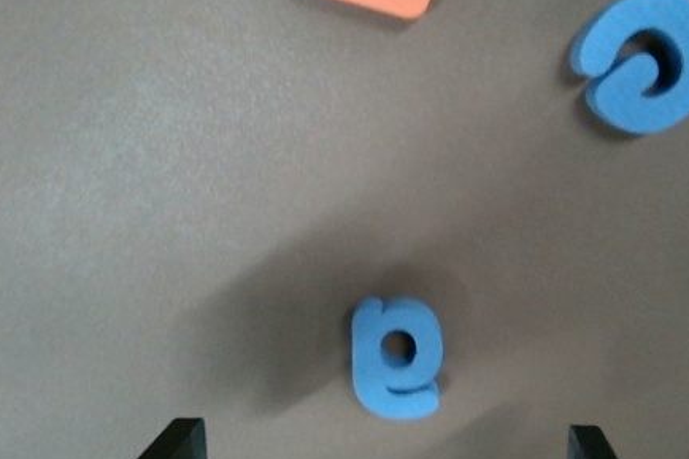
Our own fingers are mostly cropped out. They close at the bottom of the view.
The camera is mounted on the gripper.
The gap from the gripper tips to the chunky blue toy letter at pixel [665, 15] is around 13.0 cm.
